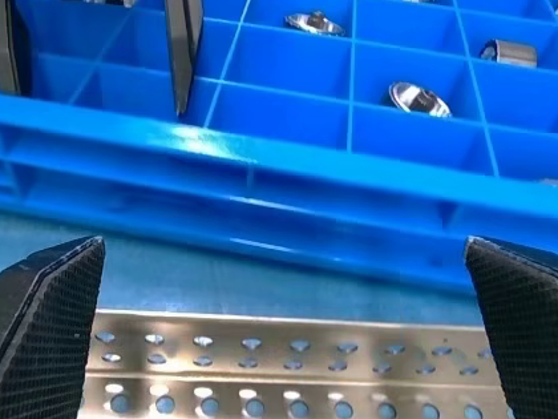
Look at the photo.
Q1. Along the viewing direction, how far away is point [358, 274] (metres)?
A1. 0.197 metres, roughly.

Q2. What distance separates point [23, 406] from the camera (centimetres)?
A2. The camera is 6.2 centimetres from point [23, 406].

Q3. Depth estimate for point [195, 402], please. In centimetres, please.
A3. Approximately 16.3 centimetres.

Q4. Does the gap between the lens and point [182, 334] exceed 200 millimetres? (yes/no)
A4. no

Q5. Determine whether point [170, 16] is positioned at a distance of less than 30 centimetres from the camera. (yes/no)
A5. yes

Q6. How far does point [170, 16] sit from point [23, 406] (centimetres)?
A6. Approximately 17.4 centimetres.

